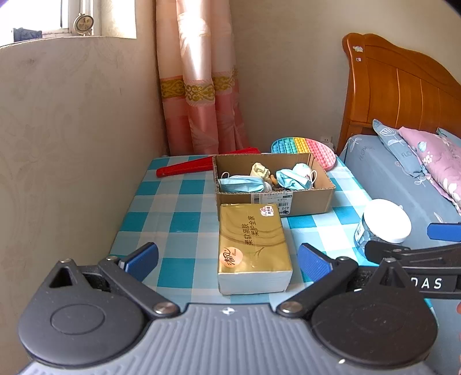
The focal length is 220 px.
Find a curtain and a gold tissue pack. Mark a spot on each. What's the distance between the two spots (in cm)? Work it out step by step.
Curtain: at (199, 86), depth ≈ 52.6 cm
Gold tissue pack: at (253, 247), depth ≈ 27.0 cm
Offset across the image ≈ 37.4 cm
Depth offset = 52.6 - 27.0 = 25.6 cm
Distance = √(offset across the image² + depth offset²) = √(37.4² + 25.6²) = 45.3 cm
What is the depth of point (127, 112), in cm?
41.3
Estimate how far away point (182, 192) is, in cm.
46.7
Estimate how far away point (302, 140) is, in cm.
64.8
